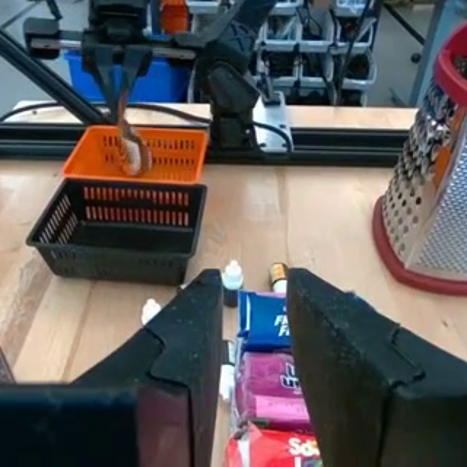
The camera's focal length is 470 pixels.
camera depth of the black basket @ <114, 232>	52 cm
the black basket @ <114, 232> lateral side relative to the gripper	left
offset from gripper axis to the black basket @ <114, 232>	11 cm left, 15 cm down
